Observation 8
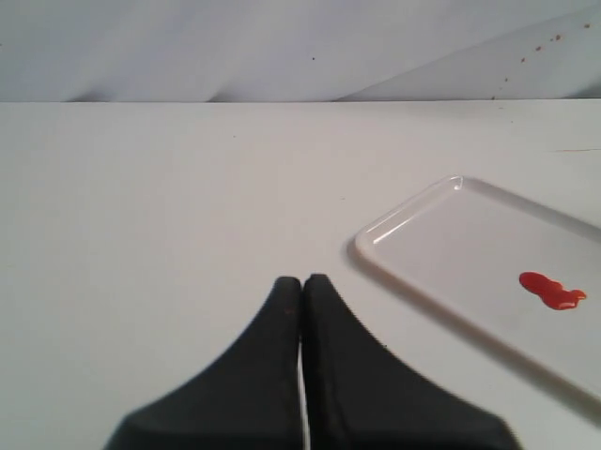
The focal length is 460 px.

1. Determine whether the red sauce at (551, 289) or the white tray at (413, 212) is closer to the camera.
red sauce
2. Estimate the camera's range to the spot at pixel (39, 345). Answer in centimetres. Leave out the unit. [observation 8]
33.1
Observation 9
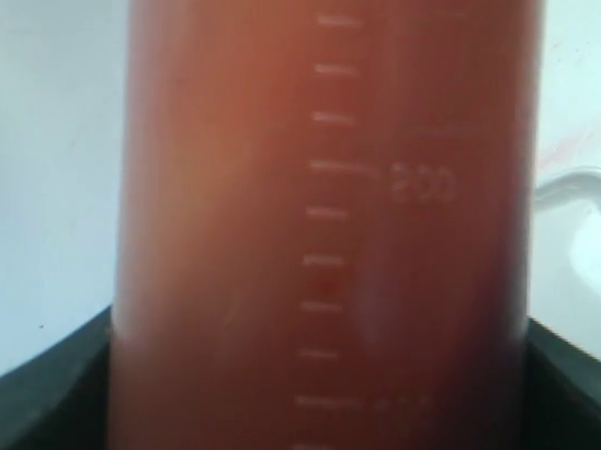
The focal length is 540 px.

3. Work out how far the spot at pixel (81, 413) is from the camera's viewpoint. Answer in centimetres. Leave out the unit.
8.3
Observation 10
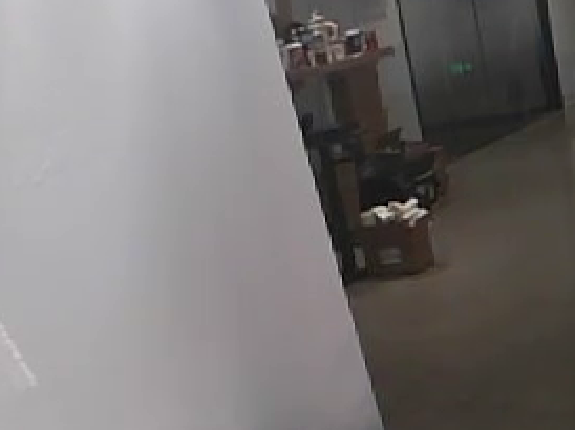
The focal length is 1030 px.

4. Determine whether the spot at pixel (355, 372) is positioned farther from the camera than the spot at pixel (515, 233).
Nope
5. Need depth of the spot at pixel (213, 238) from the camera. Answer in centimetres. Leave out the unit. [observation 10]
99.5
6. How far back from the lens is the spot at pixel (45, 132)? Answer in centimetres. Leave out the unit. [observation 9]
51.6
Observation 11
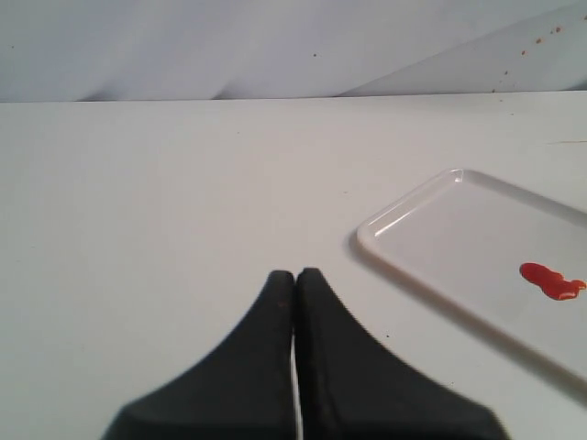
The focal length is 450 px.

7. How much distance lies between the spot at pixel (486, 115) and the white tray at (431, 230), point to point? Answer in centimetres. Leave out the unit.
30.1
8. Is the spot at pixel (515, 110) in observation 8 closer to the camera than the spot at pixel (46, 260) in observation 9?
Nope
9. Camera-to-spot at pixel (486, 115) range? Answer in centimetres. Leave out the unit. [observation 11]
64.5
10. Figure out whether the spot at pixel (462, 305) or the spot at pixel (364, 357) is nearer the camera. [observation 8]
spot at pixel (364, 357)
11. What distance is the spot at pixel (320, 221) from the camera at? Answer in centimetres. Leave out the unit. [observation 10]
112.4
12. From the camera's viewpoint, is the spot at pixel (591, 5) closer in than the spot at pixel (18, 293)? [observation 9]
Yep
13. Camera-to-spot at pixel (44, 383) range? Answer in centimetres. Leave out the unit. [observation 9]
8.2
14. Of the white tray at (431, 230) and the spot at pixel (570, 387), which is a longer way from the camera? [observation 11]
white tray at (431, 230)
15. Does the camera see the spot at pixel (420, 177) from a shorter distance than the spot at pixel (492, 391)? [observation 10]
Nope
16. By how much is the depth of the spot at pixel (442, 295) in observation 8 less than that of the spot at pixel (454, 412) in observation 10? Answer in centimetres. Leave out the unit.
299.2
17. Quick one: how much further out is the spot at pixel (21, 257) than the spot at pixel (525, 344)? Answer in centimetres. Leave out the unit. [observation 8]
8.6
